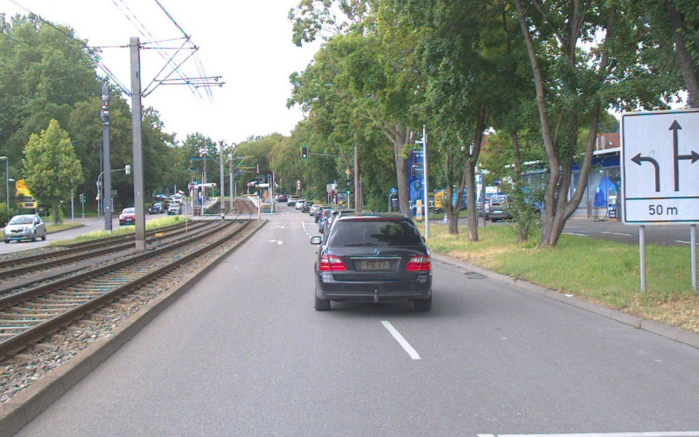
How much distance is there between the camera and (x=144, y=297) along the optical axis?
1388 centimetres

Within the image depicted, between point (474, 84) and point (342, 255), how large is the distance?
1252 cm

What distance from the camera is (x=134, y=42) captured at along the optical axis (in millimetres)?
30232

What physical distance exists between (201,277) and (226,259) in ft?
23.2

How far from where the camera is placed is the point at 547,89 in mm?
24807

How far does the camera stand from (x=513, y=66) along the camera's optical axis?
23.2 metres

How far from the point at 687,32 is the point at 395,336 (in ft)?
21.7

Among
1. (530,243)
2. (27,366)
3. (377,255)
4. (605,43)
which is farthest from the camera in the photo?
(530,243)

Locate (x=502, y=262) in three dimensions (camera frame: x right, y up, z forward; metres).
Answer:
(3.66, -1.00, 20.22)

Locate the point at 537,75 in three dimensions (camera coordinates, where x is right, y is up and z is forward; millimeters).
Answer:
(4673, 3399, 20967)

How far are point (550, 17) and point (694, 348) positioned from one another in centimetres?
1373

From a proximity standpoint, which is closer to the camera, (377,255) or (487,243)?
(377,255)

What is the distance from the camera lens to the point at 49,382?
6714 mm

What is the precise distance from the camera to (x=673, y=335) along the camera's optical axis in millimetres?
10340

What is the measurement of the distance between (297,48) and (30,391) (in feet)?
136

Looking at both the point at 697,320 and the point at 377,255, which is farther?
the point at 377,255

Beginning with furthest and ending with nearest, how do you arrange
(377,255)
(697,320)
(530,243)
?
(530,243)
(377,255)
(697,320)

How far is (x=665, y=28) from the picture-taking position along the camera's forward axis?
1341cm

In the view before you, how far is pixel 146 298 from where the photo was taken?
13605 millimetres

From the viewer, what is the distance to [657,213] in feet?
41.2

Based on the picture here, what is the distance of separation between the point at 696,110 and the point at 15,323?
33.2 feet

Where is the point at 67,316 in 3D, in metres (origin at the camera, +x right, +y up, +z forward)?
(-4.08, -1.34, 11.95)

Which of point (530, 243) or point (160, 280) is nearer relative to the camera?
point (160, 280)
